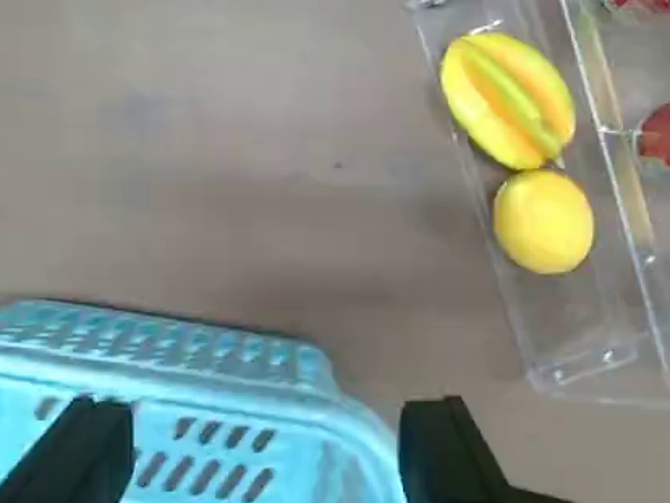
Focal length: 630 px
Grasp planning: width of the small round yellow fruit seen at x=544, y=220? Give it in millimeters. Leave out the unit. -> 68
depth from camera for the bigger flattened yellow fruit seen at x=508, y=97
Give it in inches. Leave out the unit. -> 15.8
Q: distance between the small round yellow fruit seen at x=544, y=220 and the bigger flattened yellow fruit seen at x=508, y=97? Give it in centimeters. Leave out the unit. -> 8.5
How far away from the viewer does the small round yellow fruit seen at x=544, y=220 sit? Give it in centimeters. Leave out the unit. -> 41.6
